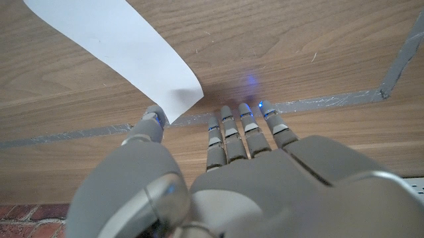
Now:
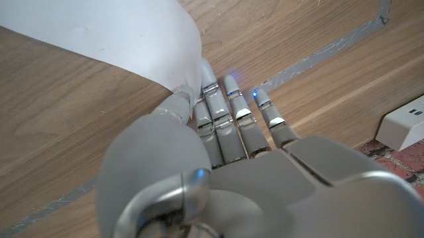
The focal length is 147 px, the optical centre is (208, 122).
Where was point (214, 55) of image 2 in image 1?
[203, 72]
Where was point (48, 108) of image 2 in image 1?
[66, 69]
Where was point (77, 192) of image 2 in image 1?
[78, 133]
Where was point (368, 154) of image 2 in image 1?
hidden
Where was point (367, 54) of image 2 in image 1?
[358, 119]
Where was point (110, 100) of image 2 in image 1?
[111, 78]
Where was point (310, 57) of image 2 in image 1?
[295, 102]
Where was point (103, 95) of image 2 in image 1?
[106, 73]
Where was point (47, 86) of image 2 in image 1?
[67, 54]
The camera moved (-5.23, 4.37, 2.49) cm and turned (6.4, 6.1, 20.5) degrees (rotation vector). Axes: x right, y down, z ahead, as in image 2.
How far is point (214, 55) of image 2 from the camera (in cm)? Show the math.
In image 1: (203, 72)
Lens distortion: small, but non-square pixels can throw off triangulation
Depth ≈ 17.4 cm
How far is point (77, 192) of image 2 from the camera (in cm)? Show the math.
In image 1: (78, 133)
Lens distortion: small, but non-square pixels can throw off triangulation
Depth ≈ 21.9 cm
